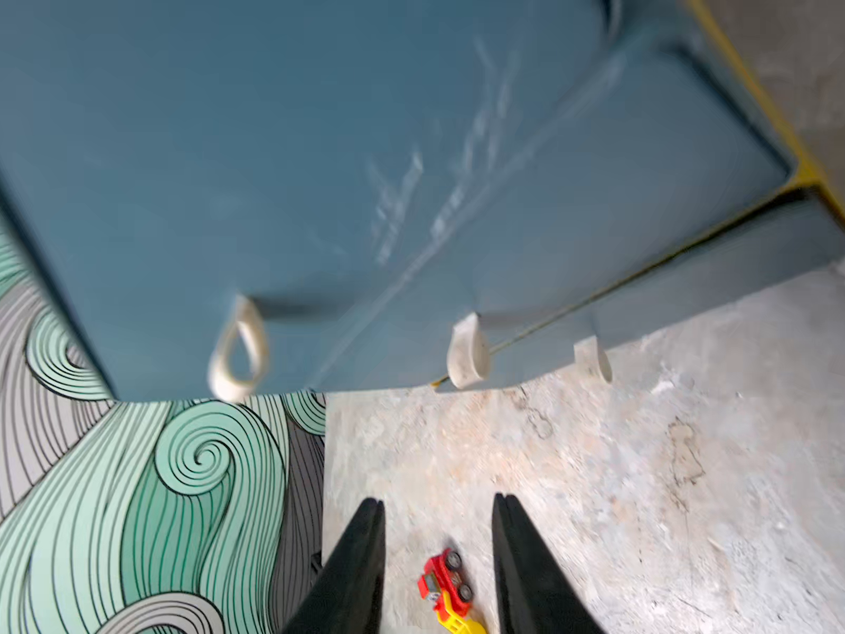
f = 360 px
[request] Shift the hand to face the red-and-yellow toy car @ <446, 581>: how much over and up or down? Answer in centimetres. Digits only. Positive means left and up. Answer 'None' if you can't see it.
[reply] (-1.4, -21.8)
